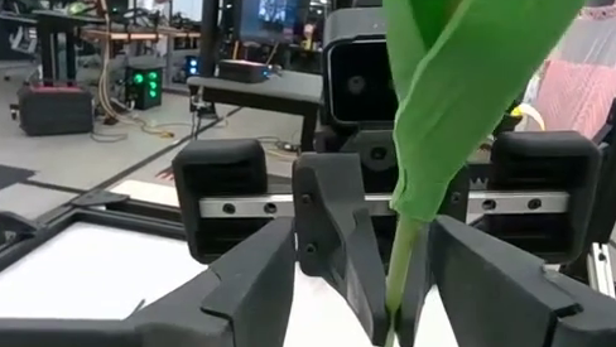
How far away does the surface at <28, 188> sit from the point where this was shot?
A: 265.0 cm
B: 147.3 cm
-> A: 265.0 cm
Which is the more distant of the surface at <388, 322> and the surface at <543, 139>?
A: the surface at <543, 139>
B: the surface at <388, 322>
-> A: the surface at <543, 139>
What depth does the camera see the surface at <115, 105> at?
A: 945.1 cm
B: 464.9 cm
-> B: 464.9 cm
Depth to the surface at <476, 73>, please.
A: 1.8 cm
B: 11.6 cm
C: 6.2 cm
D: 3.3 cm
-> C: 6.2 cm
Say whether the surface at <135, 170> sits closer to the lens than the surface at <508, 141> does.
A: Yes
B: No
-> B: No
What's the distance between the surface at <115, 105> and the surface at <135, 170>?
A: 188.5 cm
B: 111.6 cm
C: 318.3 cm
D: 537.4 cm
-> A: 188.5 cm
